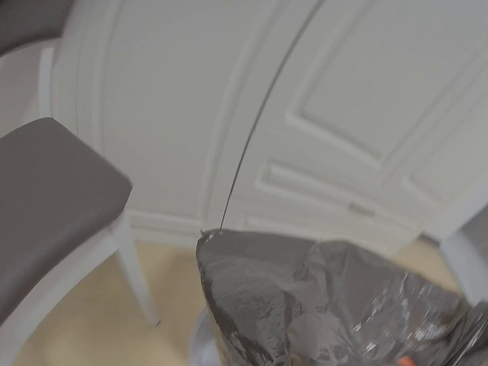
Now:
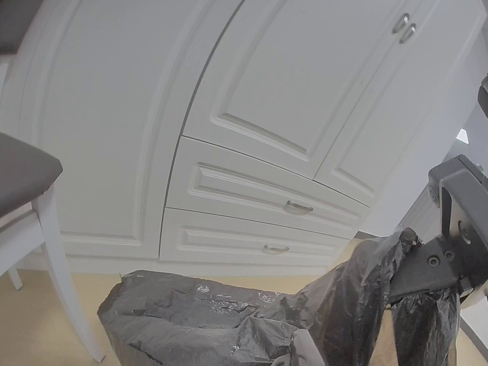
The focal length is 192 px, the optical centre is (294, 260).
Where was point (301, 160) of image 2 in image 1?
[373, 166]
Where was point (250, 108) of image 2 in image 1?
[329, 109]
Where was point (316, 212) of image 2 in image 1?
[377, 218]
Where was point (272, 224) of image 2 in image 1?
[331, 223]
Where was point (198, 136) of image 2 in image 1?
[271, 132]
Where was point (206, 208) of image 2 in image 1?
[270, 201]
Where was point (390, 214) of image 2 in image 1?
[451, 219]
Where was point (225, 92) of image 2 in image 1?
[304, 89]
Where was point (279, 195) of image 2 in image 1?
[344, 197]
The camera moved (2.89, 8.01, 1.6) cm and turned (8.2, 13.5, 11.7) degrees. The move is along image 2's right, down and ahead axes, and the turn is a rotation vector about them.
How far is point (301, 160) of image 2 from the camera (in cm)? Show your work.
Same point in image 1: (373, 166)
Lens distortion: too large to triangulate
Depth by eye ≈ 52.5 cm
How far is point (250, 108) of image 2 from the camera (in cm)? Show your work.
Same point in image 1: (329, 109)
Lens distortion: too large to triangulate
Depth by eye ≈ 36.5 cm
